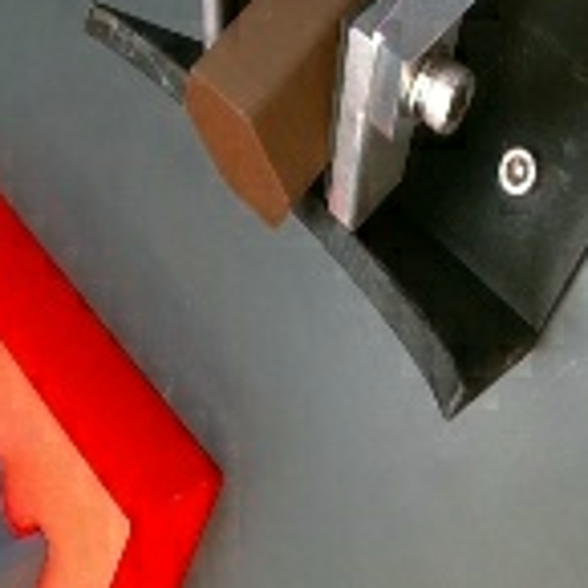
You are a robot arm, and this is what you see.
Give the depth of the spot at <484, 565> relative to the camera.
About 19.4 cm.
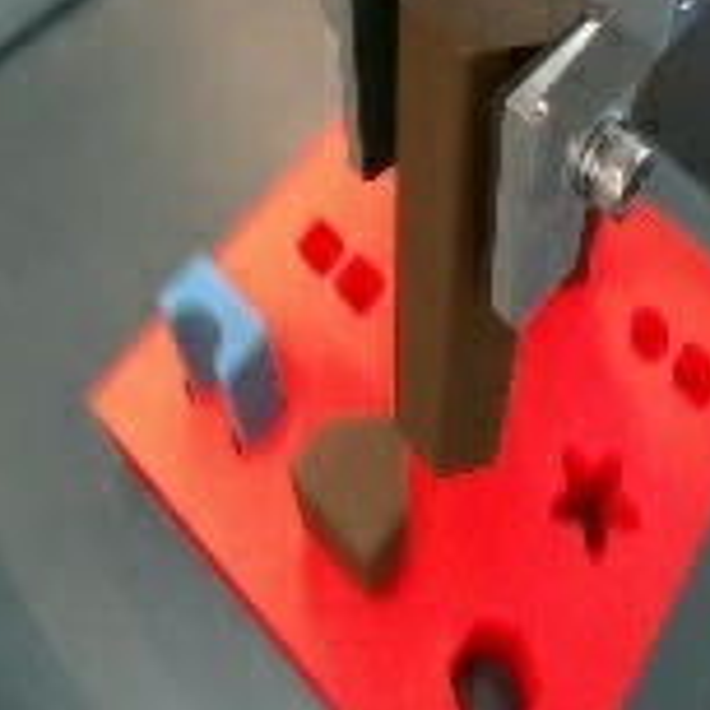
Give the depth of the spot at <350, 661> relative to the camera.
About 27.9 cm.
